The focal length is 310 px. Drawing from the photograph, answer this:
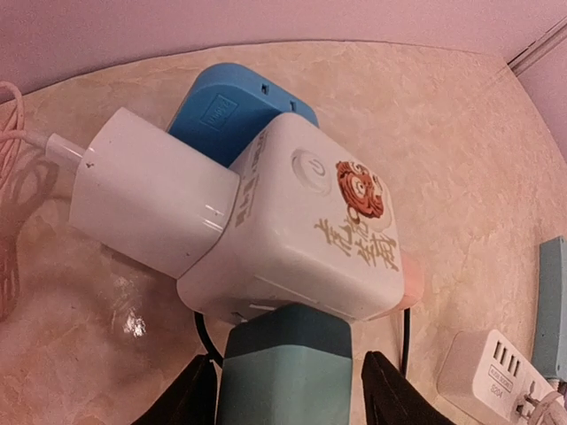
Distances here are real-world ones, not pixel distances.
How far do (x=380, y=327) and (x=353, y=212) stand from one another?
10.9 centimetres

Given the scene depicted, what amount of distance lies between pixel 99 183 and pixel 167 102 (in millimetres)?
116

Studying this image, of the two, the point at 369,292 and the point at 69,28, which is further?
the point at 69,28

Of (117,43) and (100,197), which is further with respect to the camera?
(117,43)

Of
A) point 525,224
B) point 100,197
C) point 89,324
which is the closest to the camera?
point 100,197

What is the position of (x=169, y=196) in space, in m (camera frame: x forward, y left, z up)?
(0.074, 0.028, 0.004)

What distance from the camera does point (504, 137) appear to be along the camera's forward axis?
0.326m

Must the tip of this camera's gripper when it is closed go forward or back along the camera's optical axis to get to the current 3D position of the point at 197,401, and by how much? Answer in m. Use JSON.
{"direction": "back", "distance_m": 0.018}

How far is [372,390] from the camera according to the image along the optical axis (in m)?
0.086

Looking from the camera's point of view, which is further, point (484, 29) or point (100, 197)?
point (484, 29)

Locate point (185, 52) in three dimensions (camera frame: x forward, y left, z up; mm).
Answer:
(189, 68, 110)

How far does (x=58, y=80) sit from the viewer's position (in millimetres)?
145

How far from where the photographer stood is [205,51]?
0.190 m

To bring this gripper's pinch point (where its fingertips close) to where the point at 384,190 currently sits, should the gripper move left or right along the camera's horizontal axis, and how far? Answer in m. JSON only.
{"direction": "right", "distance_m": 0.034}

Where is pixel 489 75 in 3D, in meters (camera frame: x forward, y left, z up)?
(0.391, -0.327, 0.219)

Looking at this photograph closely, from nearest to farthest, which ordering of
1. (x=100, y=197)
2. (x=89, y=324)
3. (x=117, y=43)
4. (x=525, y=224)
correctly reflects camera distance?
1. (x=100, y=197)
2. (x=89, y=324)
3. (x=117, y=43)
4. (x=525, y=224)

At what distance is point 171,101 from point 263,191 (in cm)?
12.7

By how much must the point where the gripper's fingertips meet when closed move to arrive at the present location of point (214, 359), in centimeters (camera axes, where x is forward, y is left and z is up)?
(3.3, 3.2, -1.5)

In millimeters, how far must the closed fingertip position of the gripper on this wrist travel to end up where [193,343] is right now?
56

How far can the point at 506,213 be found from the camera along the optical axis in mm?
263

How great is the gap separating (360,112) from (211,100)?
0.154 m

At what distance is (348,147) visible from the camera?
20.5cm

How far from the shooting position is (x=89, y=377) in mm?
106

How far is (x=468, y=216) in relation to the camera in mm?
233

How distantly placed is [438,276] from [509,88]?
1.472 ft

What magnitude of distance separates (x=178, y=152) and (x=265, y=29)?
0.171m

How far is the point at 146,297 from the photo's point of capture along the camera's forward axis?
0.423 feet
